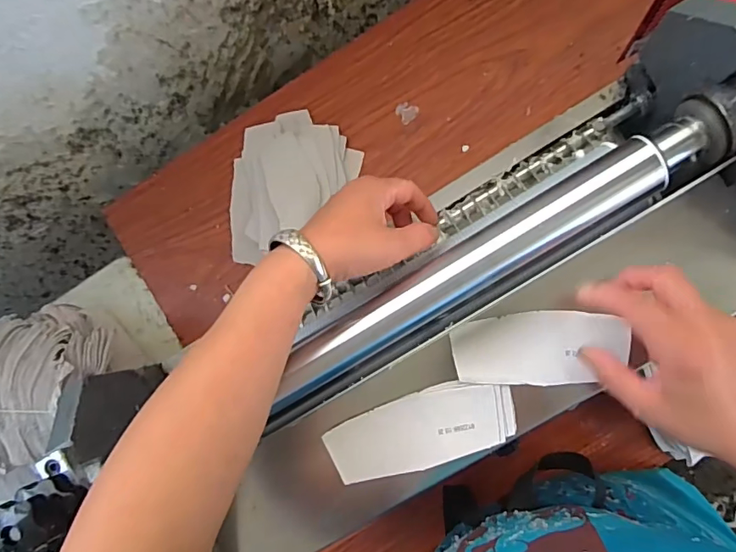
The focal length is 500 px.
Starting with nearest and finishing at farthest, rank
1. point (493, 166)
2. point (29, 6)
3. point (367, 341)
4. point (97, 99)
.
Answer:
point (367, 341) → point (493, 166) → point (29, 6) → point (97, 99)

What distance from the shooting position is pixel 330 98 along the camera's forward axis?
0.620m

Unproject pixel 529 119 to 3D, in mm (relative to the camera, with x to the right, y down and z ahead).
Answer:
(188, -179, 578)

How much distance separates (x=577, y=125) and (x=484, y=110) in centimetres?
18.1

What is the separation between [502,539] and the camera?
1.071 feet

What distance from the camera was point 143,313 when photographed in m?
0.650

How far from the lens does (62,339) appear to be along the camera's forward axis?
557 millimetres

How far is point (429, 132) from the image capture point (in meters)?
0.599

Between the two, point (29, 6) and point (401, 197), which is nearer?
point (401, 197)

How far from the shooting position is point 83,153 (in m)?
0.707

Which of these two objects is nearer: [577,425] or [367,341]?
[367,341]

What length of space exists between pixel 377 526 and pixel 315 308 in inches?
12.14

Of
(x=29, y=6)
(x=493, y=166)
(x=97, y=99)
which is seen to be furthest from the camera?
(x=97, y=99)

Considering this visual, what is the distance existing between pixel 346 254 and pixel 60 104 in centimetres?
46.3

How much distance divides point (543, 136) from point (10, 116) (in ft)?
1.839

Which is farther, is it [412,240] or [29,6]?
[29,6]

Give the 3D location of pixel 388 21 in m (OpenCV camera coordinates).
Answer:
(0.028, -0.297, 0.619)

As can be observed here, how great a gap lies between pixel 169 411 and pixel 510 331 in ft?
0.805

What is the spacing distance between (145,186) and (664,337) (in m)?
0.598

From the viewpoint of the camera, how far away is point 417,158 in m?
0.598

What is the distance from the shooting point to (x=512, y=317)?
38.4 cm

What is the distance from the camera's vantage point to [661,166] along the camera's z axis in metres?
0.332

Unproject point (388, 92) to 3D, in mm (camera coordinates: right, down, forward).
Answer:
(28, -213, 609)
